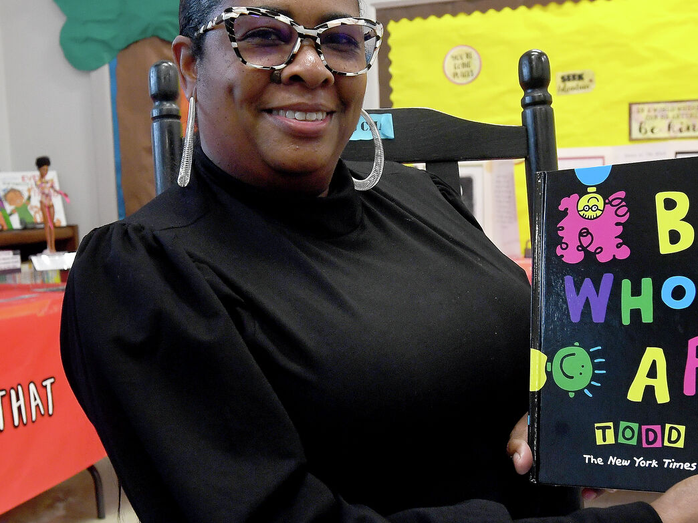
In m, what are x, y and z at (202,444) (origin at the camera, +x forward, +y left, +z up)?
(0.63, 0.12, -0.15)

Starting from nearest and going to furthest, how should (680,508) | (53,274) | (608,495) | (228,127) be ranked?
(680,508) → (228,127) → (608,495) → (53,274)

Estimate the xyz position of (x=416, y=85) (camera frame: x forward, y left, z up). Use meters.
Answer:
(2.88, -0.24, 0.62)

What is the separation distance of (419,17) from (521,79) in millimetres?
1829

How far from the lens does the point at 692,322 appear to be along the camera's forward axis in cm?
66

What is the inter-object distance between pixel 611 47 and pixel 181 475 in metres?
2.42

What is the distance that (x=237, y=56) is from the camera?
77cm

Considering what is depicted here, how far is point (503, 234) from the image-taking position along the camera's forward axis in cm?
277

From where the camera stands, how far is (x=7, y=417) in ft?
6.40

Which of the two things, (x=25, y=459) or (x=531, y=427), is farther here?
(x=25, y=459)

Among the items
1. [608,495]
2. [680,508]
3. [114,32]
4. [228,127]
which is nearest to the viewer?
[680,508]

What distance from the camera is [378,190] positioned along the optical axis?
0.99m

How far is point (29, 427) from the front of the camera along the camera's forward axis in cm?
204

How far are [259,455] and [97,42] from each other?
9.50ft

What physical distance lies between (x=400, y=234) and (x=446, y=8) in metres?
2.10

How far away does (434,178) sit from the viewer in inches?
45.3

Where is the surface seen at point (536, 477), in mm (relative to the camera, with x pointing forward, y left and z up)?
(681, -159, -185)

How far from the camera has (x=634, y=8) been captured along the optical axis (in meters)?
2.62

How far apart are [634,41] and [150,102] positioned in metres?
1.79

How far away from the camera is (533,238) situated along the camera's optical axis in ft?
2.47

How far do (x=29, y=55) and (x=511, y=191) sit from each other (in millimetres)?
2039

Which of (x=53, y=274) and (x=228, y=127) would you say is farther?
(x=53, y=274)

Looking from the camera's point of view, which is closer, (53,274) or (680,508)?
(680,508)
